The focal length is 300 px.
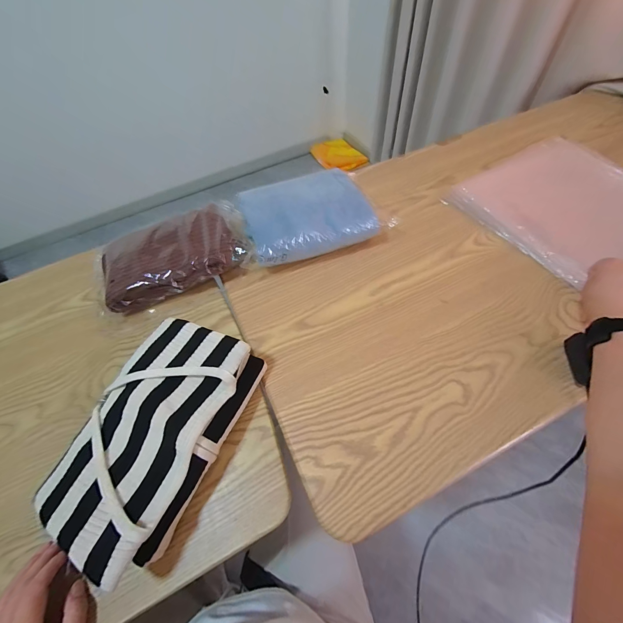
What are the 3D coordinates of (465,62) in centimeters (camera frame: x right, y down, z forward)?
(53.7, -87.1, 103.9)

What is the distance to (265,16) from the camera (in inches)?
58.22

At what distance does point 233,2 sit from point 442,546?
2.342m

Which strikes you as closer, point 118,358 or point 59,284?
point 118,358

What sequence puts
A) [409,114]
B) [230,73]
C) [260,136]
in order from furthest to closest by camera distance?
[260,136] → [230,73] → [409,114]

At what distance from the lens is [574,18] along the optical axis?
790mm

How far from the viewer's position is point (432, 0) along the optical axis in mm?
1039

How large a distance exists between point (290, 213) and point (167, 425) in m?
0.362

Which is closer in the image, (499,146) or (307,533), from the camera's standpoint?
(307,533)

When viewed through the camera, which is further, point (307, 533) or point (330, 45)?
point (330, 45)

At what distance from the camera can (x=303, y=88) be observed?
5.930ft

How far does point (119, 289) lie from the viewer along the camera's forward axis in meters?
0.481

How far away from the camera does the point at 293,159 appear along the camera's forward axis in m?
2.075

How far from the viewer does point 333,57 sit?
1.747 m

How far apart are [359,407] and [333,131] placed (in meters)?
2.138

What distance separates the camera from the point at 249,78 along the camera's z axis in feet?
5.382

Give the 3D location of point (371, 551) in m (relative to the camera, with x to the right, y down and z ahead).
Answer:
(0.179, 0.715, 0.883)

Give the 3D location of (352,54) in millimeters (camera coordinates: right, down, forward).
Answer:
(245, -1519, 1754)

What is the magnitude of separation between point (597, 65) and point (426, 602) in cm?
159.0

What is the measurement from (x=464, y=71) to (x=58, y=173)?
1.682 metres

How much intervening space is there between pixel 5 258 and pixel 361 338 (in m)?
1.982

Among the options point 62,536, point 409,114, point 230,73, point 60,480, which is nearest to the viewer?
point 62,536

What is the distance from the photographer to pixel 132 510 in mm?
310
